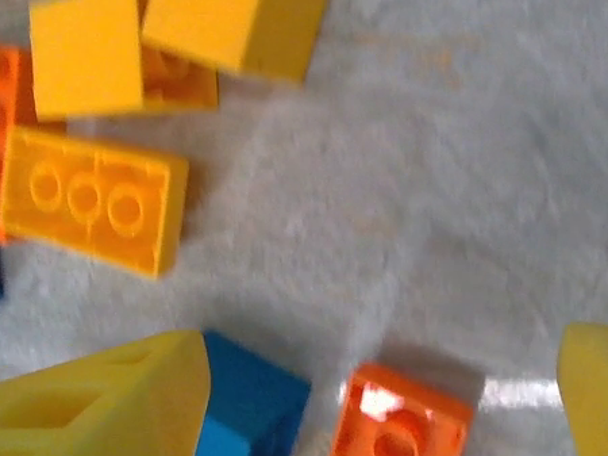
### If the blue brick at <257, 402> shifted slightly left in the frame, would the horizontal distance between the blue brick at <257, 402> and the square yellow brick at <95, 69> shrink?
Yes.

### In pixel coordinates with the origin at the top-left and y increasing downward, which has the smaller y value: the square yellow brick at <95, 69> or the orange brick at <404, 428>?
The square yellow brick.

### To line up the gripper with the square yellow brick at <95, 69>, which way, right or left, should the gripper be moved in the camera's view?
Left.

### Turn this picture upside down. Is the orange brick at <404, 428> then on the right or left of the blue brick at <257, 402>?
Left.

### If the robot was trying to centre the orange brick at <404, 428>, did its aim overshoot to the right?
No.

